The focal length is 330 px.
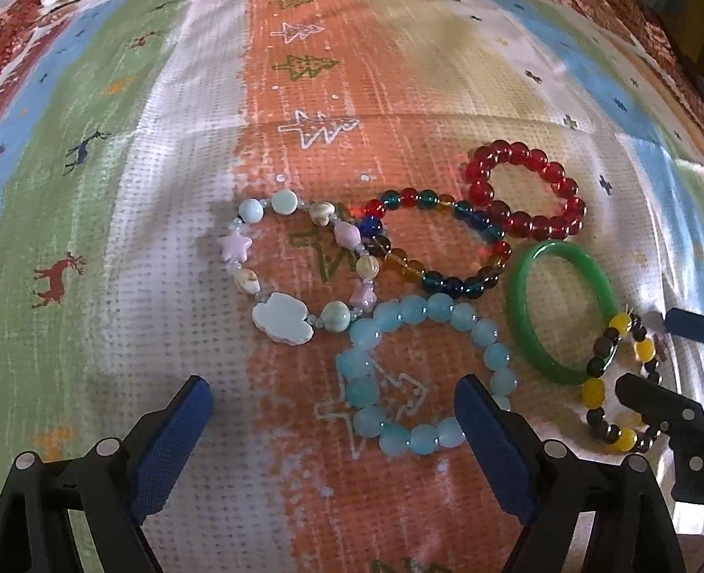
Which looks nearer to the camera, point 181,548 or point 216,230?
point 181,548

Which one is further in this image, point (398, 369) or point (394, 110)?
point (394, 110)

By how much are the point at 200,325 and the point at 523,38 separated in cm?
40.0

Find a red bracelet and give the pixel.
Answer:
(524, 197)

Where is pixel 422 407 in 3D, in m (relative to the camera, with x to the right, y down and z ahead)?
(0.027, 0.045, 0.118)

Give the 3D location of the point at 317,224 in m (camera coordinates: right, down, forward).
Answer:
(-0.015, -0.026, 0.139)

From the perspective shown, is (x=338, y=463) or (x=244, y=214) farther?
(x=244, y=214)

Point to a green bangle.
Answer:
[563,310]

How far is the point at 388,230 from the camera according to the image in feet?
0.472

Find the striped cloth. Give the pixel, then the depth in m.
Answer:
[120,163], 0.140 m

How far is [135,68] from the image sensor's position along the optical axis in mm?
177

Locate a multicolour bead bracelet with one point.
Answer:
(436, 243)

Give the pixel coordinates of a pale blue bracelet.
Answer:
[424, 373]

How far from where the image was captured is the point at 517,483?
0.211ft

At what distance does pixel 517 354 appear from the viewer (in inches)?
5.11

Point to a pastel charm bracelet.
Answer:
[292,269]

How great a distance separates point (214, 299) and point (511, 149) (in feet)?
0.569

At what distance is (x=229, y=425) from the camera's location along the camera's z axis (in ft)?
0.343

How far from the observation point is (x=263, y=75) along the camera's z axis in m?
0.178

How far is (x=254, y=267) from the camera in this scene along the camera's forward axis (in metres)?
0.129

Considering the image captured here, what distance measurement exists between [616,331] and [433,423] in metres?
0.101

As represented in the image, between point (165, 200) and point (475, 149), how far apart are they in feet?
0.541

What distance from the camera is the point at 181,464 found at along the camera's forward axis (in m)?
0.078
